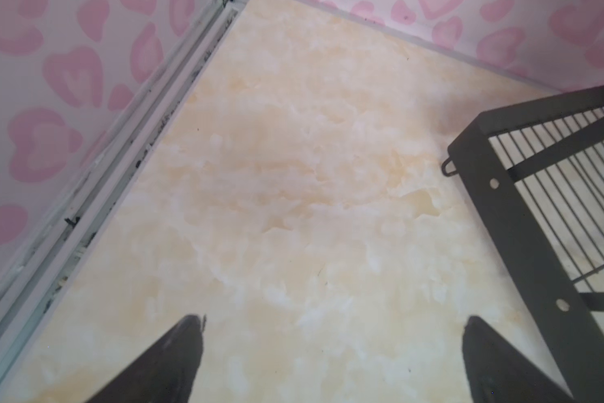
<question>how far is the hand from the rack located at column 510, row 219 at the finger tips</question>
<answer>Close to 20.6cm.</answer>
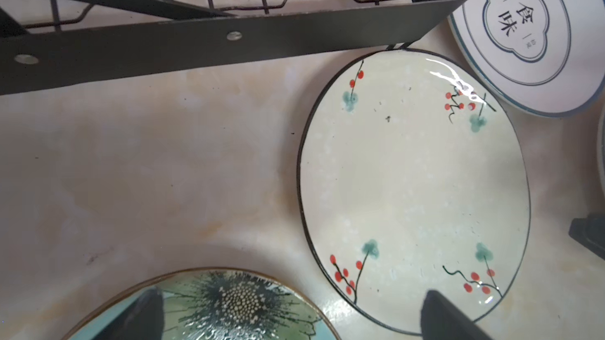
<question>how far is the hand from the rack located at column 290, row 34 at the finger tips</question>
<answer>Close to 13.5cm.</answer>
